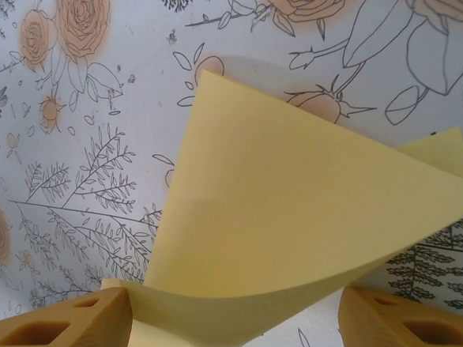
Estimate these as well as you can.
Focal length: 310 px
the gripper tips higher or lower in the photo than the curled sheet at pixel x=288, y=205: lower
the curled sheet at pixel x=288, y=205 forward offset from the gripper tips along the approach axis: 0.5 inches
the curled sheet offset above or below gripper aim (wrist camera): 1.0 inches up
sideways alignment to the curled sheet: 0.6 inches right
